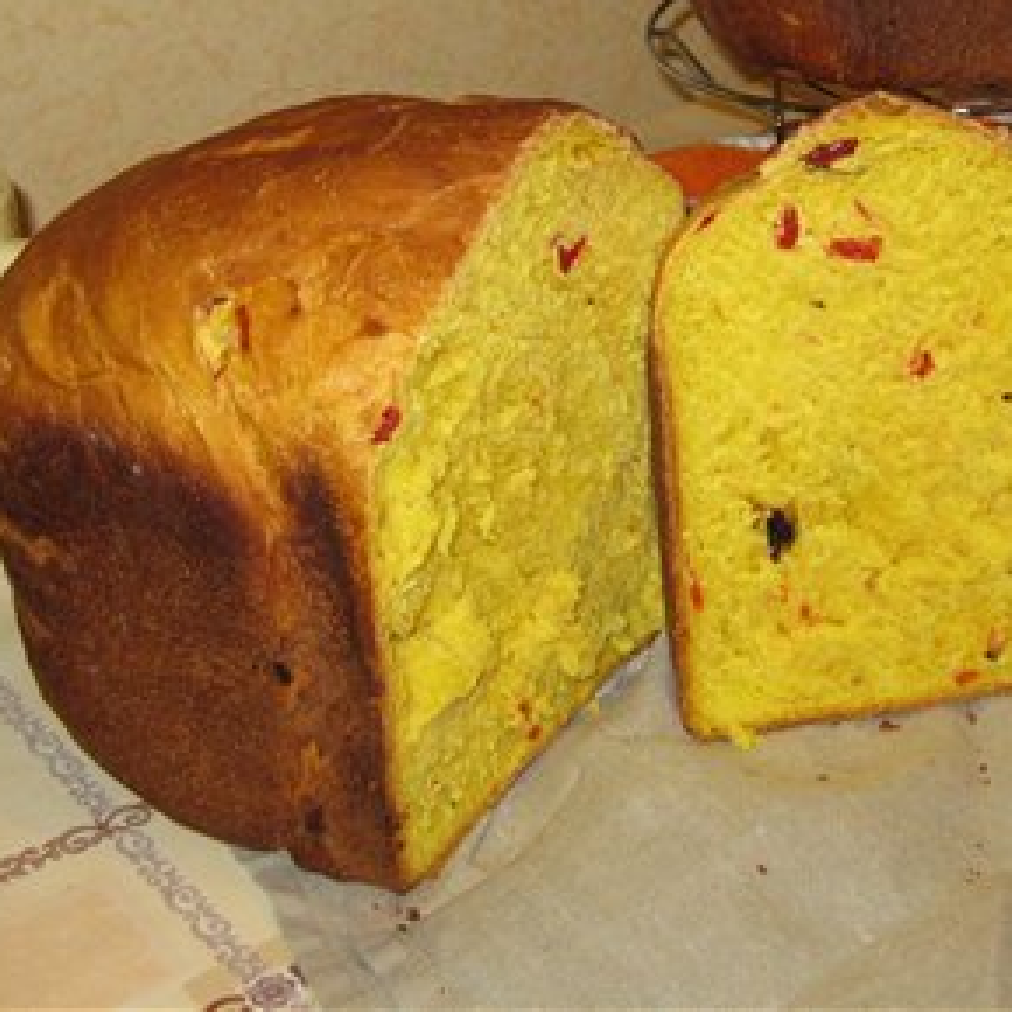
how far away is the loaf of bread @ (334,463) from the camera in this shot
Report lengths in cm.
62.5 centimeters

